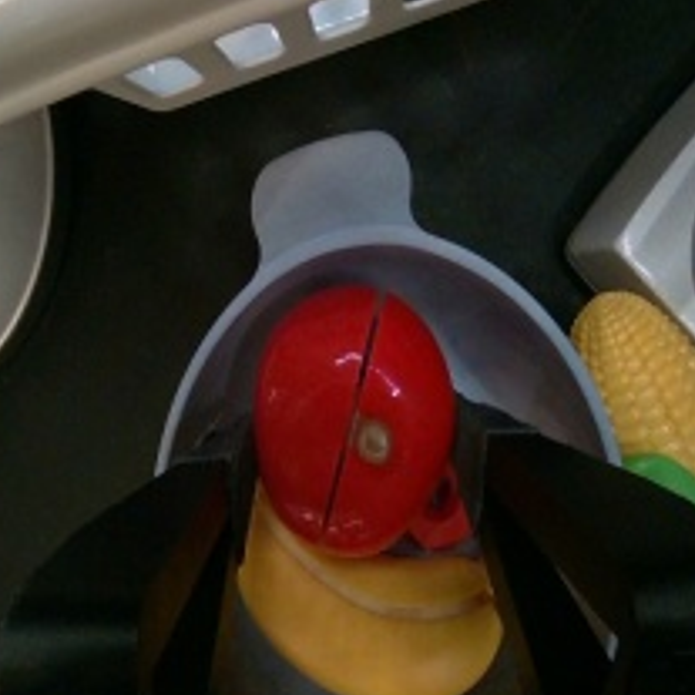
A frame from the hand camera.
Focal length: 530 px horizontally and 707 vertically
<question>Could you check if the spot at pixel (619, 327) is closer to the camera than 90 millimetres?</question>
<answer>no</answer>
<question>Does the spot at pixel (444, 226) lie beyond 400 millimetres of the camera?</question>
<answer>no</answer>
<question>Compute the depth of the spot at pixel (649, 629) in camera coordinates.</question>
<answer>71 millimetres</answer>
